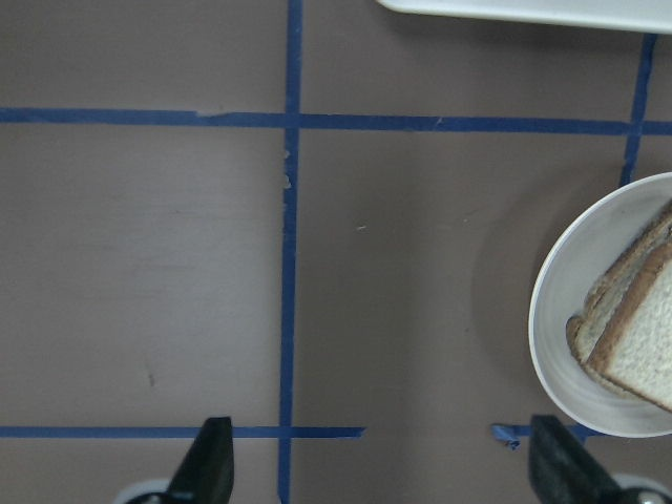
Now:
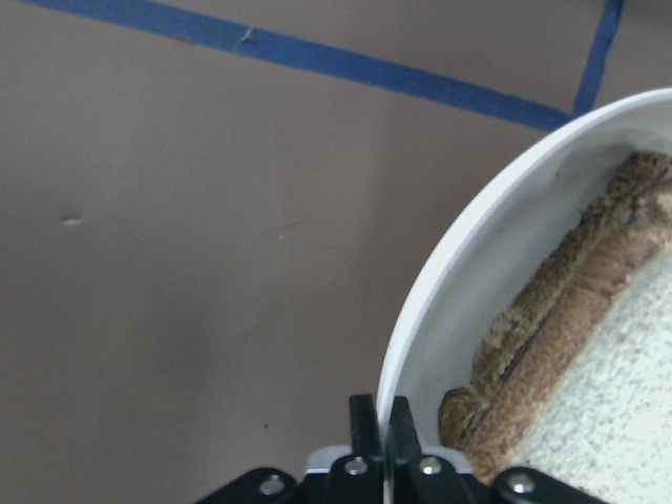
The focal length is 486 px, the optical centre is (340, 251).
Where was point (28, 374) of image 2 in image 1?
[365, 102]
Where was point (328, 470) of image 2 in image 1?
on the gripper
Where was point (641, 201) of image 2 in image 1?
out of view
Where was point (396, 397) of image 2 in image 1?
on the gripper
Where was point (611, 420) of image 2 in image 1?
out of view
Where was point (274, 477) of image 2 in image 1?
on the gripper
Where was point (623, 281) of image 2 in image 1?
out of view
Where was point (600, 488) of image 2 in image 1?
out of view
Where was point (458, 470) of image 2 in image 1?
on the gripper
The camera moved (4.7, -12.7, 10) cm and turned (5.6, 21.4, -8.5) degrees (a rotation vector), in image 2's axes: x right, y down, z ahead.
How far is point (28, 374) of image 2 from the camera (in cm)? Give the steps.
Same point in image 1: (365, 102)
Lens distortion: small
Corrected for the turn = (365, 102) rotated by (-5.6, -21.4, 8.5) degrees = (199, 139)
Parallax in y = 139 - 374 = -235 px
Pixels from centre = 139 - 251 = -112 px
Depth = (focal length * move down - pixels from centre * move ahead) / parallax = (486 * (-12.7) - (-112) * 10) / (-235) = (-6172.2 - (-1120)) / (-235) = -5052.2 / (-235) = 21.5 cm
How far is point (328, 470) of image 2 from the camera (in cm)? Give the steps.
Same point in image 1: it moves with the camera, so can't triangulate
Depth by eye: about 11.5 cm
